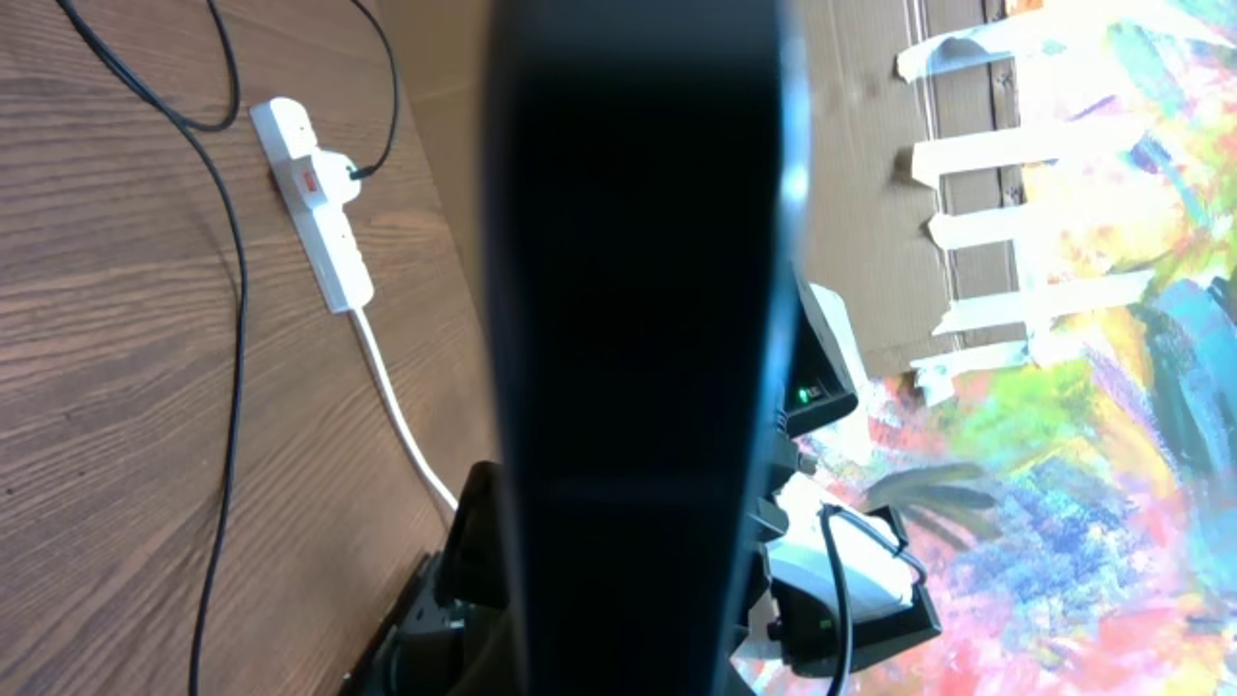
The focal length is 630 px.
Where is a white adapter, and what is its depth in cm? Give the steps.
Location: (312, 171)
Opposite edges: (286, 100), (367, 300)
Span in the image = √((367 - 286)² + (300 - 100)²) = 216 px
Actual span ≈ 20.1 cm
Depth = focal length × actual span / span in the image = 630 × 20.1 / 216 = 58.6 cm
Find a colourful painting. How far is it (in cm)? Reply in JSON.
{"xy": [1058, 480], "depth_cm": 107.9}
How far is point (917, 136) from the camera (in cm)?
92.1
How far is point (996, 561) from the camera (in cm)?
113.6
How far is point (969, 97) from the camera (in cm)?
90.5
